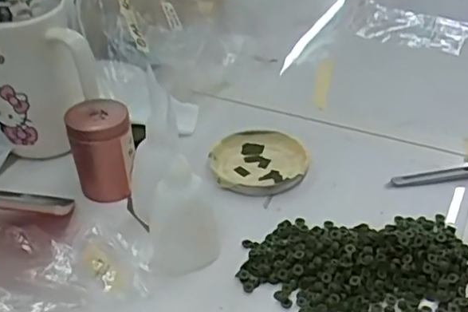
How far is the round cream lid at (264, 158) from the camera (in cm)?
47.4
